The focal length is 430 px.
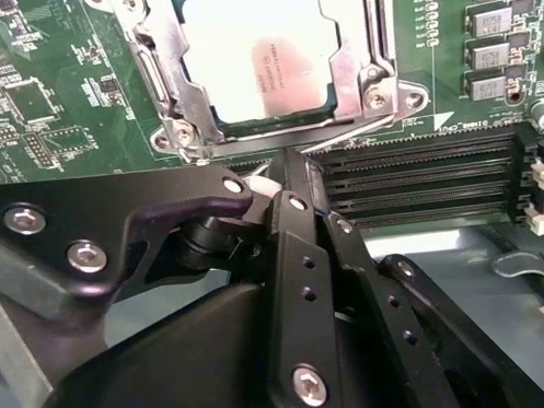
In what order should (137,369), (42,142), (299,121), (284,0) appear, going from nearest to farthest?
(137,369) < (284,0) < (299,121) < (42,142)

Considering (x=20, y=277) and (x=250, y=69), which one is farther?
(x=250, y=69)

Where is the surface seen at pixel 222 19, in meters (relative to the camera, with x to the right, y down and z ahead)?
(-0.015, -0.056, 0.130)

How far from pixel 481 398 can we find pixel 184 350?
0.066 metres

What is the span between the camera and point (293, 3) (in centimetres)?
12.6

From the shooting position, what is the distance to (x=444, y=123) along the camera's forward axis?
0.507 ft

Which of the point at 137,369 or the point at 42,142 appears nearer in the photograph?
the point at 137,369

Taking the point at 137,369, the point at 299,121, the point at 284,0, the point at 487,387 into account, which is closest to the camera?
the point at 137,369

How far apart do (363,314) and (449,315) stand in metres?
0.027

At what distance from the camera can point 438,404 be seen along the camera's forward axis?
7.2cm

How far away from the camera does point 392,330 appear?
8.5 cm

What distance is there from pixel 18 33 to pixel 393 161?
0.468 feet

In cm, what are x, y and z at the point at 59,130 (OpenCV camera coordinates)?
(-8.5, -3.0, 17.1)

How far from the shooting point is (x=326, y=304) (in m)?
0.083

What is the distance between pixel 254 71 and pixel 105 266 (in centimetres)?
9.1

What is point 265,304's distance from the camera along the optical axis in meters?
0.081

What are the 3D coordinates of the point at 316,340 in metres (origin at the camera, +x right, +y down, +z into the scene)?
(0.007, 0.023, 0.072)

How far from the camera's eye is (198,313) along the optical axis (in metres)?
0.076

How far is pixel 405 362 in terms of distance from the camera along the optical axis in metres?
0.078

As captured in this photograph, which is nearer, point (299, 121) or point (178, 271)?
point (178, 271)

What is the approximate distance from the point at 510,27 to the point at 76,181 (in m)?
0.130

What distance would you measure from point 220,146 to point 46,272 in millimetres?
109

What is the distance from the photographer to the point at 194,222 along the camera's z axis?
104 mm
